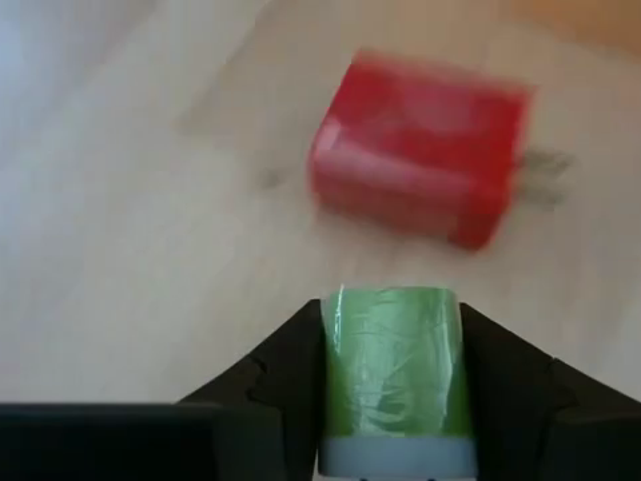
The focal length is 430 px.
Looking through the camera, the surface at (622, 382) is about 11.2 centimetres away.
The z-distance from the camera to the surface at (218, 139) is 16.0 centimetres.
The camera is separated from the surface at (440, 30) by 17.9 centimetres.
